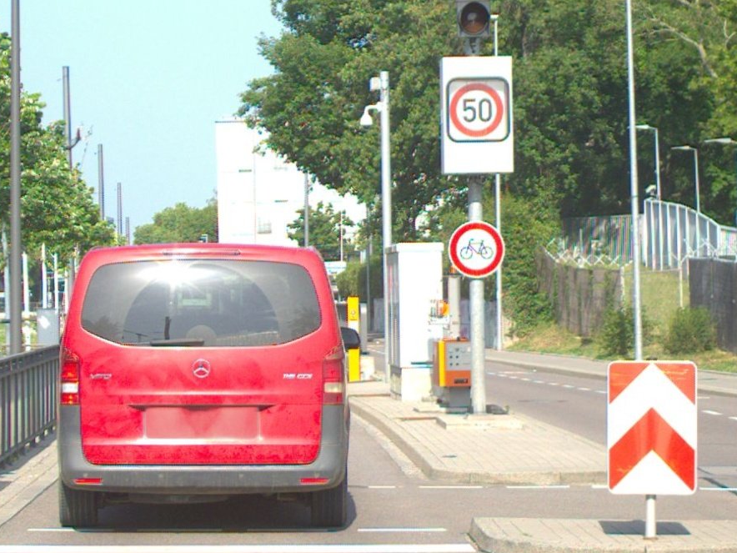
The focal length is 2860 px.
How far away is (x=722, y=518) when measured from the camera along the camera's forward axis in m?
20.1

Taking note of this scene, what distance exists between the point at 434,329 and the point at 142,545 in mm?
21890

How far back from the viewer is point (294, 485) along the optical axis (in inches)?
680

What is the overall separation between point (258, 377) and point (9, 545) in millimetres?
1824

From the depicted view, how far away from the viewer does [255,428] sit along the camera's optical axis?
688 inches

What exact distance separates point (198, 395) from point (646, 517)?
13.6 ft

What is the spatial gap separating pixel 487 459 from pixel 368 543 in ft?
23.7

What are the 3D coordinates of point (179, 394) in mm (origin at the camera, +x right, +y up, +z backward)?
(-1146, -716, -17315)

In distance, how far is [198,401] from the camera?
17.3 metres

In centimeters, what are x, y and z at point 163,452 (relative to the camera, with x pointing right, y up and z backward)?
(-124, -106, -1731)

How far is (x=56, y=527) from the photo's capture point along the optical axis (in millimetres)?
18594

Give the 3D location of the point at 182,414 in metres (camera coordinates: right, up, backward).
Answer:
(-1.13, -0.83, -17.31)

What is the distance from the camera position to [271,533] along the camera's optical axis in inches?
720

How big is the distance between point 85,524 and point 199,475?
851 mm

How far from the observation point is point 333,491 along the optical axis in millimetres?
17308

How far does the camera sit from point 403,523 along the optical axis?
62.4 ft

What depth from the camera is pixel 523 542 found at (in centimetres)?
1663
